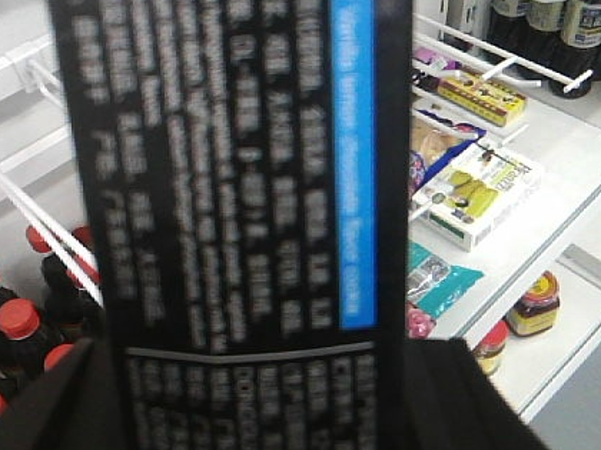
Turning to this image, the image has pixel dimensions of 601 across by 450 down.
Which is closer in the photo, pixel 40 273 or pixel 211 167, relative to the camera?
pixel 211 167

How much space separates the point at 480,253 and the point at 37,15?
559mm

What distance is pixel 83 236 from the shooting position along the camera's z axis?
0.778m

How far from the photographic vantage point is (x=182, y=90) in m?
0.065

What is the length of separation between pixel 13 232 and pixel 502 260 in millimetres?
554

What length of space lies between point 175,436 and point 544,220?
0.873m

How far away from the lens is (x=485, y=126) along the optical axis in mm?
1021

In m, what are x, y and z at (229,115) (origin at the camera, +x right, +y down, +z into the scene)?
(-0.007, -0.010, 0.067)

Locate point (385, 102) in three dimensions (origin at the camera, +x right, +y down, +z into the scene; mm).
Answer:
(8, -12, 66)

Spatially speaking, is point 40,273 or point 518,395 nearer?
point 40,273

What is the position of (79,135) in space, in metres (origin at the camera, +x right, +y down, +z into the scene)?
(-0.022, -0.009, 0.068)

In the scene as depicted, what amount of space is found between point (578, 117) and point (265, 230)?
3.723 feet

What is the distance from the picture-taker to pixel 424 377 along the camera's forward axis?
9.3 centimetres

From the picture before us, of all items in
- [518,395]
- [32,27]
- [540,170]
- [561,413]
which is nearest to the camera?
[32,27]

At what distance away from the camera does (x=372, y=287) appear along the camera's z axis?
7.2cm

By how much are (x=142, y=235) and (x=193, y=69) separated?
0.018 m

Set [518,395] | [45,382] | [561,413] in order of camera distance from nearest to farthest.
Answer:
1. [45,382]
2. [518,395]
3. [561,413]

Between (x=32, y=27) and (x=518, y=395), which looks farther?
(x=518, y=395)

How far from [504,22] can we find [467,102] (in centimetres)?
19.6

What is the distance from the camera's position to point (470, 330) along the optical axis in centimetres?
79.1

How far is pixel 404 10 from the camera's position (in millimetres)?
65

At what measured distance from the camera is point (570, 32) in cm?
105.8

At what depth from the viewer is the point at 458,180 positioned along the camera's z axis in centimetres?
90.2
